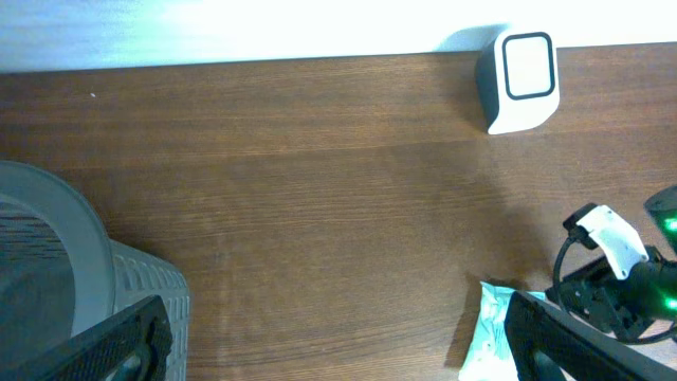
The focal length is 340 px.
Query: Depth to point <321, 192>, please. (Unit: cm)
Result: About 47.7 centimetres from the camera.
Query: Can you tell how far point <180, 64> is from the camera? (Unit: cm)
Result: About 50.6 centimetres from the camera.
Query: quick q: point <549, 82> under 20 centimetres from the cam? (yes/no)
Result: no
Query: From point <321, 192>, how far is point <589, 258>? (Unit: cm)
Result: ~39.2 centimetres
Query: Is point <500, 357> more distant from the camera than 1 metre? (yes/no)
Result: no
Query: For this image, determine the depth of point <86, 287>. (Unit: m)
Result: Estimated at 0.182 metres.
